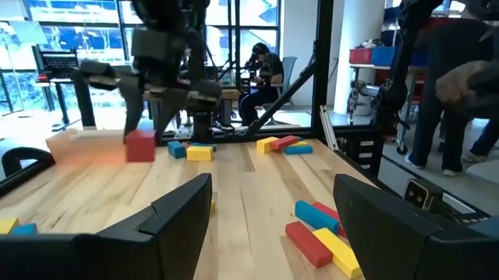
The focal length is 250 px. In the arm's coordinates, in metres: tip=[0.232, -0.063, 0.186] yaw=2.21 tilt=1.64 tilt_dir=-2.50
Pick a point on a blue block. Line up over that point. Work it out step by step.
Blue block: pixel (309, 214)
Spot straight below the gripper: below the image
Offset right in the image ≈ 0.078 m
Offset up in the image ≈ 0.240 m
Image right, in the arm's axes = (cos(yaw), sin(yaw)) = (cos(2.21), sin(2.21)) = (-0.597, 0.803)
Image up, in the arm's axes = (-sin(yaw), cos(yaw)) = (-0.803, -0.597)
Move = offset right · image right + offset up · image up = 0.078 · (-0.597, 0.803) + 0.240 · (-0.803, -0.597) = (-0.239, -0.081) m
New position = tip + move = (0.232, -0.063) + (-0.239, -0.081) = (-0.007, -0.144) m
Distance to move = √((-0.239)² + (-0.081)²) = 0.252 m
Lined up already (within 0.02 m)? 0.252 ≥ 0.02, so no
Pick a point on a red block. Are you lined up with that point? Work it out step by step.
Red block: pixel (309, 244)
Spot straight below the gripper: below the image
Offset right in the image ≈ 0.064 m
Offset up in the image ≈ 0.177 m
Image right, in the arm's axes = (cos(yaw), sin(yaw)) = (cos(2.21), sin(2.21)) = (-0.597, 0.803)
Image up, in the arm's axes = (-sin(yaw), cos(yaw)) = (-0.803, -0.597)
Move = offset right · image right + offset up · image up = 0.064 · (-0.597, 0.803) + 0.177 · (-0.803, -0.597) = (-0.180, -0.054) m
New position = tip + move = (0.232, -0.063) + (-0.180, -0.054) = (0.052, -0.117) m
Distance to move = √((-0.180)² + (-0.054)²) = 0.188 m
Lined up (within 0.02 m)? 0.188 ≥ 0.02, so no
